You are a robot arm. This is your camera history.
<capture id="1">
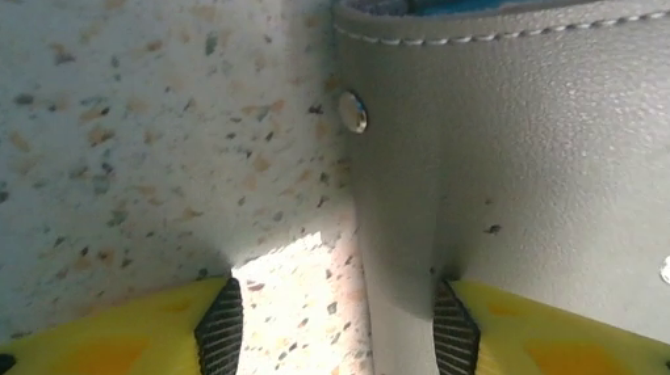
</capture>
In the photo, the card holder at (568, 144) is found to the right of the gripper.
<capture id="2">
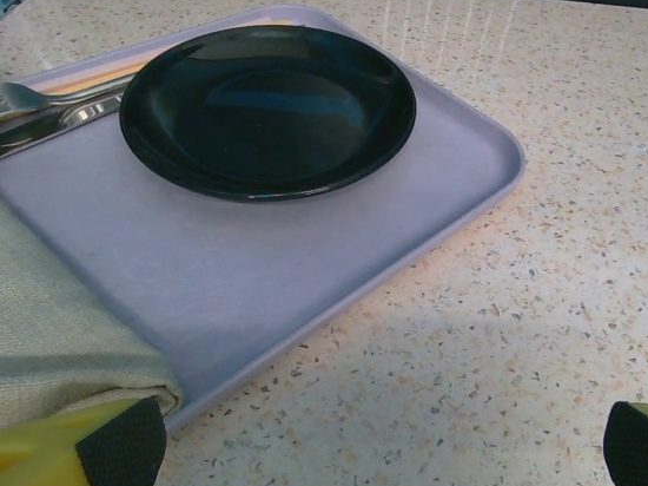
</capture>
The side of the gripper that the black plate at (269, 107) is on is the left.
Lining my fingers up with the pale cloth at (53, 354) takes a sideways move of 0.10 m to the left.
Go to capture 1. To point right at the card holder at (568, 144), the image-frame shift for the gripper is up.
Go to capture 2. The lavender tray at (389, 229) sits 0.13 m from the gripper's fingertips.
